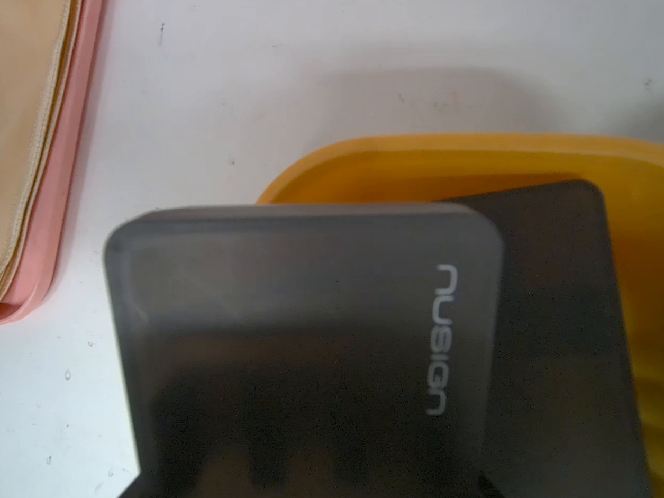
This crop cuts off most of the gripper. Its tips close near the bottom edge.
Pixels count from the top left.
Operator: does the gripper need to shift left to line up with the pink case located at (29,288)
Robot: Yes.
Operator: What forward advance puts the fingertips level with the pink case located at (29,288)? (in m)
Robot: 0.120 metres.
